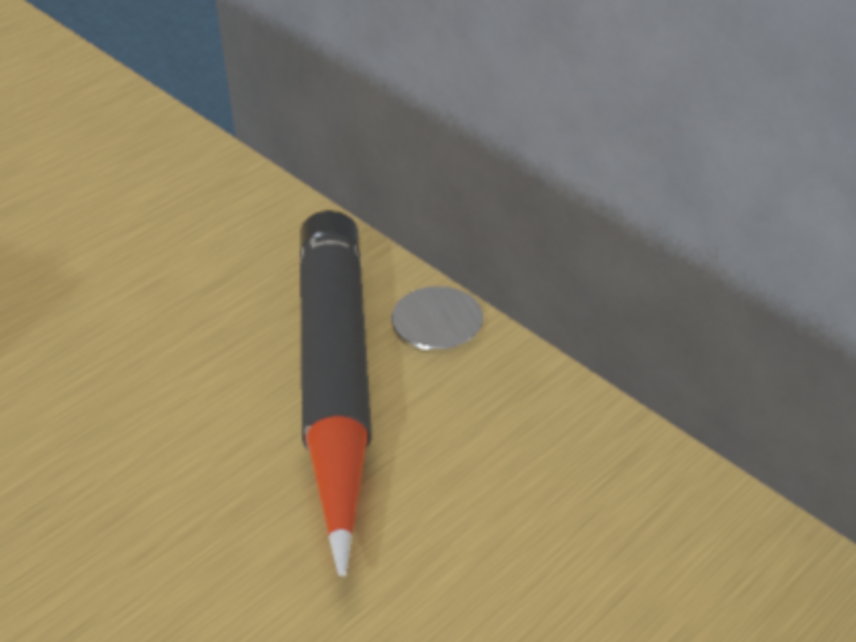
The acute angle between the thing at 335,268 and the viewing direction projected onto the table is 4 degrees.
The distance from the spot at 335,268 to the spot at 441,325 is 0.028 m.
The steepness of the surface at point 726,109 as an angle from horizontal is 90 degrees.
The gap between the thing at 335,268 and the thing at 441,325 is 0.007 m.
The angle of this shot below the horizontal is 43 degrees.
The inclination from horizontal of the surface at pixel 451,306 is 0 degrees.
